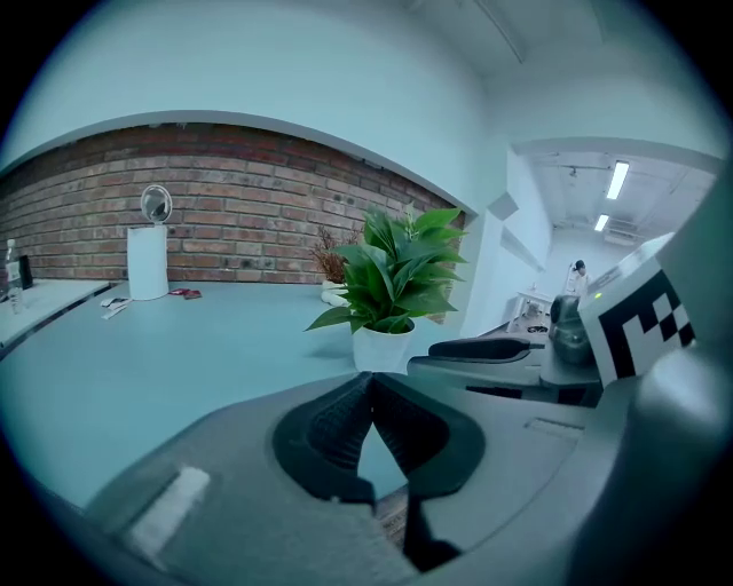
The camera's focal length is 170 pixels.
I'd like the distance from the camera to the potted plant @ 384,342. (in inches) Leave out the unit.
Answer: 9.5
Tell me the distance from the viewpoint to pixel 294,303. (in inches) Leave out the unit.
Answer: 20.5
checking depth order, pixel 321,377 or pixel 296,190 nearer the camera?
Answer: pixel 321,377
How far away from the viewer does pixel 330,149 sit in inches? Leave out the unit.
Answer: 25.8
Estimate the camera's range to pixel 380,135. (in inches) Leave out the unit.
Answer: 24.7
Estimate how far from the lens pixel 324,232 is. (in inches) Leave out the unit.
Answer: 30.1
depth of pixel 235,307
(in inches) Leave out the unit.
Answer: 16.1
